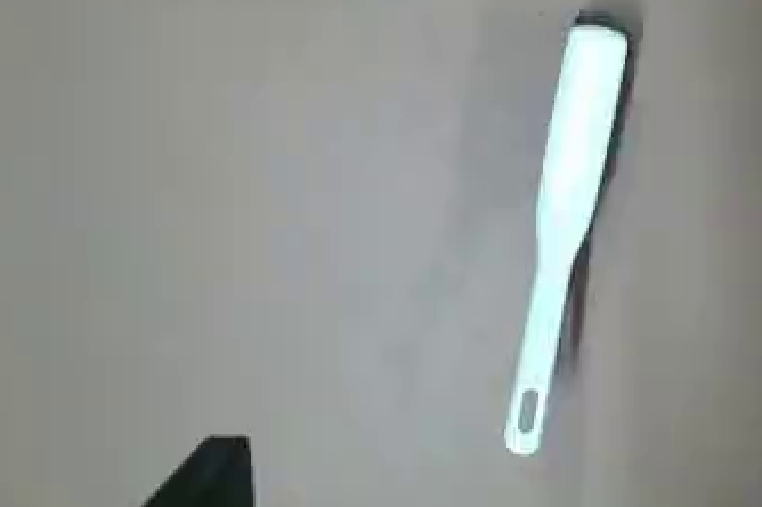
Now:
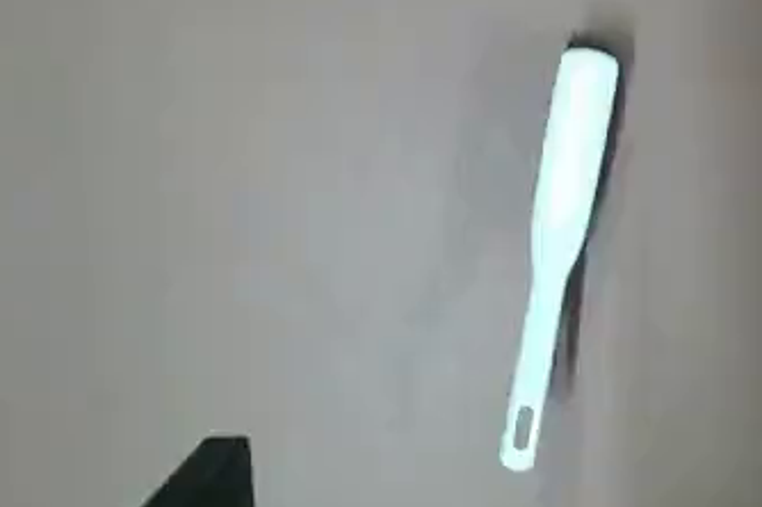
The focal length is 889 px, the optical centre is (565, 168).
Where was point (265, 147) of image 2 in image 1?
[267, 126]
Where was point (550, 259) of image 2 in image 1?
[556, 240]
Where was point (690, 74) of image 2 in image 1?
[698, 55]
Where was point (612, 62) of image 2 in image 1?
[621, 39]
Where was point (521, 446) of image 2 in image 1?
[525, 429]
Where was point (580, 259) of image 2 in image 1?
[586, 241]
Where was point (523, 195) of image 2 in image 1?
[528, 176]
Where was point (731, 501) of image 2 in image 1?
[736, 488]
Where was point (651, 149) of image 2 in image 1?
[658, 131]
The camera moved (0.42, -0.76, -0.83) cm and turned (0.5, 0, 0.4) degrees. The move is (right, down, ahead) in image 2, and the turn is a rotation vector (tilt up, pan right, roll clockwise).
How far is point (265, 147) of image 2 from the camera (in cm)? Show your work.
In image 1: (267, 126)
Lens distortion: small
Corrected for the turn = (267, 126) rotated by (-0.5, 0, -0.4) degrees = (267, 136)
Parallax in y = 136 − 147 = -11 px
Pixels from centre = 136 − 168 = -32 px
Depth = (focal length × move down − pixels from centre × move ahead) ÷ parallax = (889 × (-0.76) − (-32) × (-0.83)) ÷ (-11) = (-675.64 − 26.56) ÷ (-11) = -702.2 ÷ (-11) = 63.8 cm
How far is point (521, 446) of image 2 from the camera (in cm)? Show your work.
In image 1: (525, 429)
Lens distortion: small
Corrected for the turn = (525, 429) rotated by (-0.5, 0, -0.4) degrees = (527, 438)
Parallax in y = 438 − 446 = -8 px, too small to triangulate
Depth ≈ 56.0 cm
